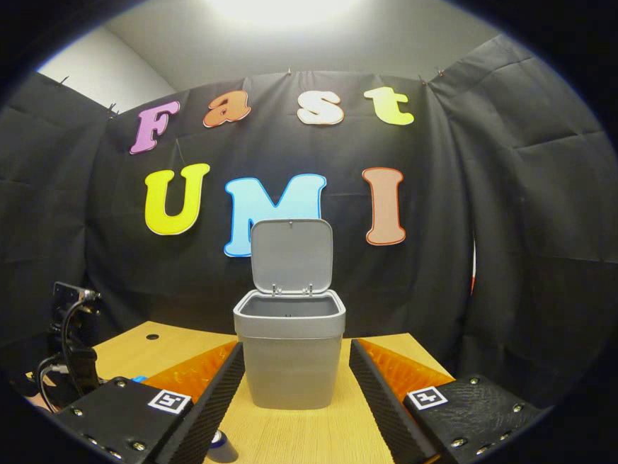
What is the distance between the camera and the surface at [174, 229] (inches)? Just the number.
29.1
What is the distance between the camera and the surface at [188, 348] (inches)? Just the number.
23.3
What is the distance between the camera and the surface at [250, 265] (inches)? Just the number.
29.3
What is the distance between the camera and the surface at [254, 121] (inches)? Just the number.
31.0
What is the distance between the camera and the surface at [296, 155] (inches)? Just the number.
30.0
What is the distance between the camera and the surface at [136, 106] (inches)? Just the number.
31.0
